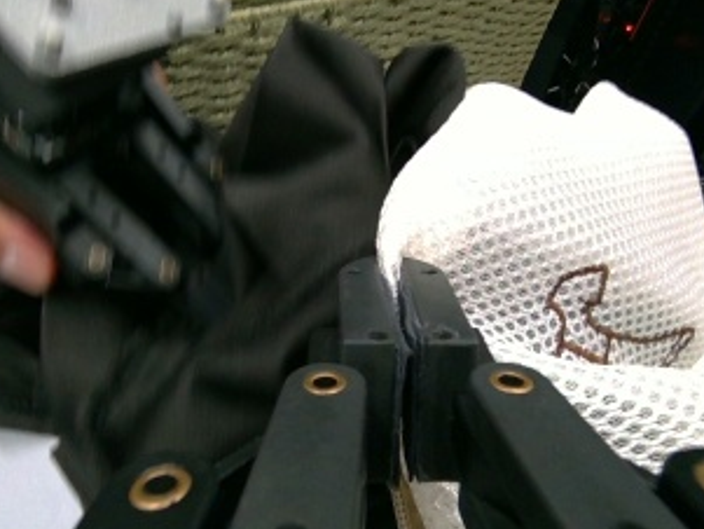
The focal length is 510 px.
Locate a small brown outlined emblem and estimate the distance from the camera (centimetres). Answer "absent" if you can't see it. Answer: (583, 307), 17.5 cm
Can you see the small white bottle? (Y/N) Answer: N
